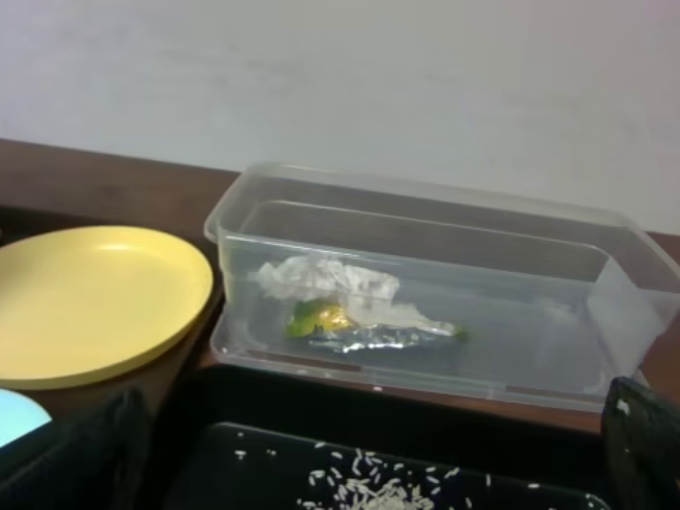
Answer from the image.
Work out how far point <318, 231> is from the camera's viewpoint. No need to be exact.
The depth of point <318, 231> is 40 cm.
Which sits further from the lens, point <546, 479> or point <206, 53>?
Of the pair point <206, 53> and point <546, 479>, the one farther out is point <206, 53>.
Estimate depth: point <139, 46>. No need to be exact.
The distance from the camera to point <139, 46> is 56 cm.
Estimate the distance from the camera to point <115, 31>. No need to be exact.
As far as I can tell, point <115, 31> is 56 cm from the camera.
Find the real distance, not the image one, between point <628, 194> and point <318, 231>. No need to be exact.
The distance separating point <628, 194> and point <318, 231> is roughly 43 cm.
